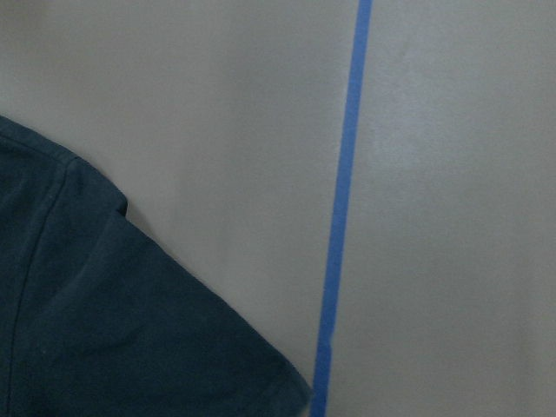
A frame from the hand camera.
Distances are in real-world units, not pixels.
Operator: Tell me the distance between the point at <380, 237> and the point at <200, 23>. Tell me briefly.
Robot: Roughly 0.219m.
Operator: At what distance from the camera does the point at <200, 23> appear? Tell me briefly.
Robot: I'd estimate 0.322m.
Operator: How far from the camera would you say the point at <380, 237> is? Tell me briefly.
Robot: Around 0.265m.
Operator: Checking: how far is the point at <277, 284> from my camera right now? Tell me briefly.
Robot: The camera is 0.265m from the point at <277, 284>.
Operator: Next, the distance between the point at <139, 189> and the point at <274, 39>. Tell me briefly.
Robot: Straight line: 0.154m.
